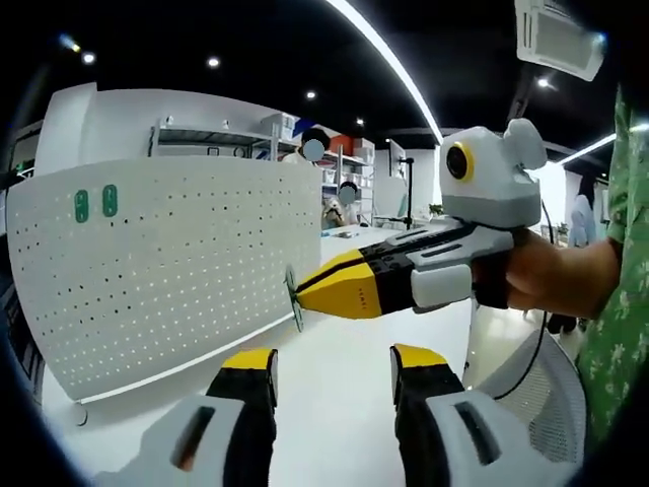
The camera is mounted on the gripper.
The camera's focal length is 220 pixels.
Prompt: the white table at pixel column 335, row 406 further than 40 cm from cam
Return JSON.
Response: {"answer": false}

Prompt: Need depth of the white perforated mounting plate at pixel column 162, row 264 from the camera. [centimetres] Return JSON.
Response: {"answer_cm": 26}

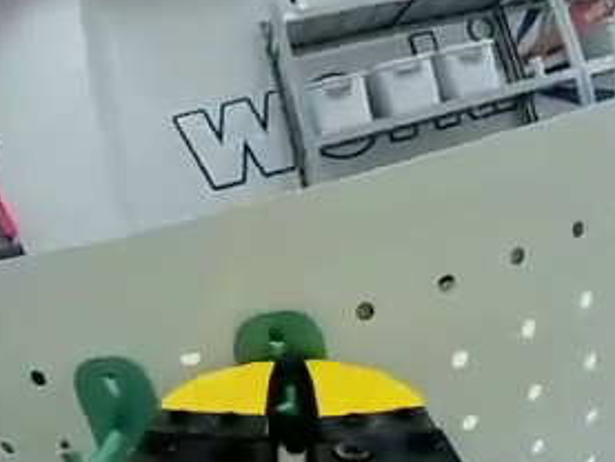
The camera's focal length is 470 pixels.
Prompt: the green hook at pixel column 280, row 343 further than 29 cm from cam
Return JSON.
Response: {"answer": false}

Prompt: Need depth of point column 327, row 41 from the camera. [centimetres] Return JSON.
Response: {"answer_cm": 235}

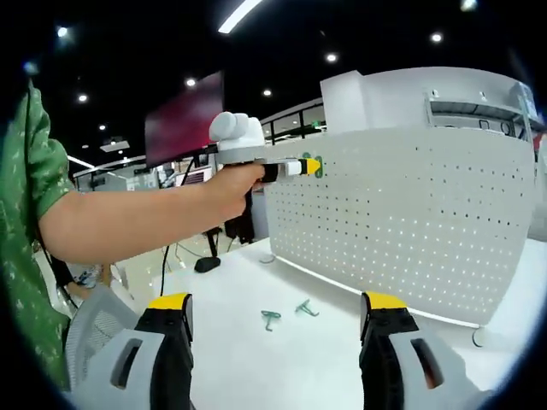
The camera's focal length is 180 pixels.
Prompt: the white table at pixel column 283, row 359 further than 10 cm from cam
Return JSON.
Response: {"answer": true}

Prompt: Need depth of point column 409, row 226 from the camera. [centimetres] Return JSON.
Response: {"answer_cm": 27}

